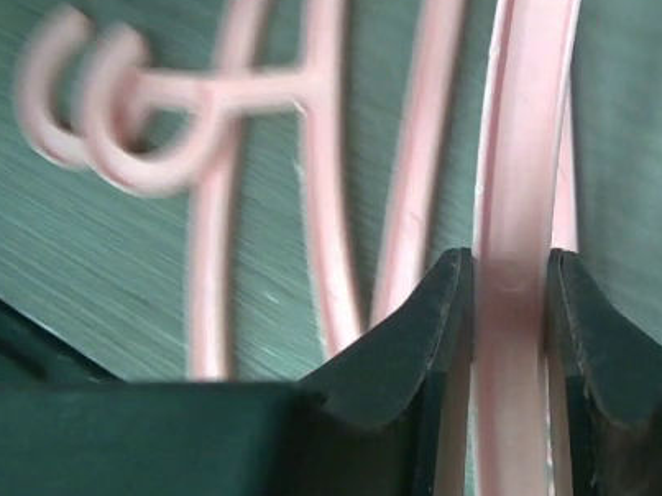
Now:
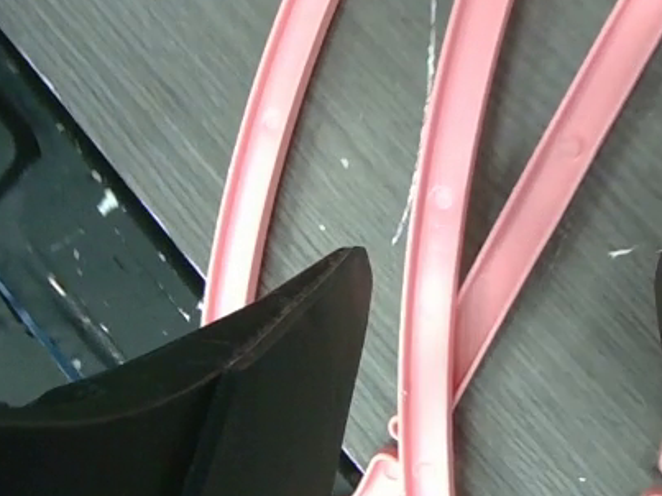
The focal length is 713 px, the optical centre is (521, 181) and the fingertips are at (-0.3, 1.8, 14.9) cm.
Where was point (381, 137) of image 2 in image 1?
[290, 269]
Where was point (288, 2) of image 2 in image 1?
[200, 201]
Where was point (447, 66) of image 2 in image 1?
[315, 201]
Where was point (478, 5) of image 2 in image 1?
[322, 154]
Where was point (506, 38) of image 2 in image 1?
[347, 167]
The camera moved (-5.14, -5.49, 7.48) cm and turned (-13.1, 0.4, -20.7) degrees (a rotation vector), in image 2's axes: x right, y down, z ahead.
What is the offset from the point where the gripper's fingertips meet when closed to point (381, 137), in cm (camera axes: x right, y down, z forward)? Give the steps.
Same point in image 1: (290, 269)
Lens distortion: small
Without the rotation = (290, 269) rotated by (13.1, -0.4, 20.7) degrees = (295, 19)
Parallax in y = 19 - 137 = -118 px
Pixels from centre = 19 - 181 = -162 px
Depth = (focal length * move down - pixels from centre * move ahead) / parallax = (713 * (-5.49) - (-162) * 7.48) / (-118) = (-3914.37 - (-1211.76)) / (-118) = -2702.61 / (-118) = 22.9 cm
Right of the camera = (x - centre x) * depth / focal length = (381 - 521) * 22.9 / 713 = -4.5 cm
Down from the camera = (y - centre y) * depth / focal length = (137 - 181) * 22.9 / 713 = -1.4 cm
Offset = (right, down, depth) - fingertips = (-4.5, -1.4, 22.9) - (-0.3, 1.8, 14.9) = (-4.2, -3.2, 8.0) cm
Would the fingertips close on that exact spot? no
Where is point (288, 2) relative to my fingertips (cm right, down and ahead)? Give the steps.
Same point in image 1: (200, 201)
Lens distortion: small
Without the rotation = (200, 201) rotated by (13.1, -0.4, 20.7) degrees = (226, -83)
Parallax in y = -83 - 2 = -85 px
Pixels from centre = -83 - 181 = -264 px
Depth = (focal length * move down - pixels from centre * move ahead) / parallax = (713 * (-5.49) - (-264) * 7.48) / (-85) = (-3914.37 - (-1974.72)) / (-85) = -1939.65 / (-85) = 22.8 cm
Right of the camera = (x - centre x) * depth / focal length = (288 - 521) * 22.8 / 713 = -7.5 cm
Down from the camera = (y - centre y) * depth / focal length = (2 - 181) * 22.8 / 713 = -5.7 cm
Offset = (right, down, depth) - fingertips = (-7.5, -5.7, 22.8) - (-0.3, 1.8, 14.9) = (-7.2, -7.5, 7.9) cm
Would the fingertips close on that exact spot? no
